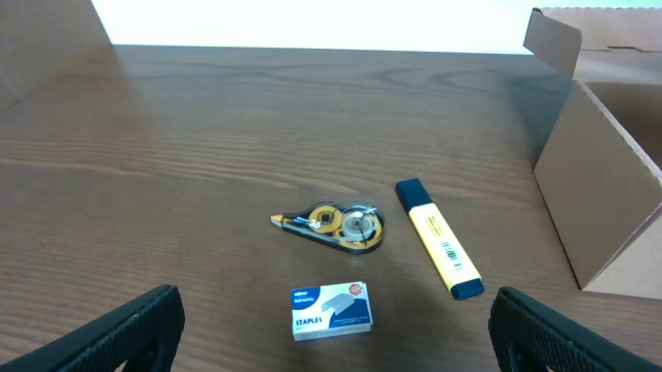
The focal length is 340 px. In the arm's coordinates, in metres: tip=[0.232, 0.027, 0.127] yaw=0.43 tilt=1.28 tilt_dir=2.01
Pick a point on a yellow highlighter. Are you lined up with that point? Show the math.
Yellow highlighter: pixel (460, 277)
Where the gripper would land if lowered vertically: below the picture
Offset right in the picture ~ 0.088 m
Offset up in the picture ~ 0.085 m
Picture right, in the arm's axes = (cos(yaw), sin(yaw)) = (cos(0.43), sin(0.43)) = (0.909, 0.417)
Picture up, in the arm's axes = (-sin(yaw), cos(yaw)) = (-0.417, 0.909)
Move = offset right * picture right + offset up * picture up = 0.088 * (0.909, 0.417) + 0.085 * (-0.417, 0.909) = (0.045, 0.114) m
Goal = tip + move = (0.232, 0.027) + (0.045, 0.114) = (0.277, 0.141) m
Length of the move = sqrt(0.045**2 + 0.114**2) = 0.123 m
Lined up (within 0.02 m)? 0.123 >= 0.02, so no
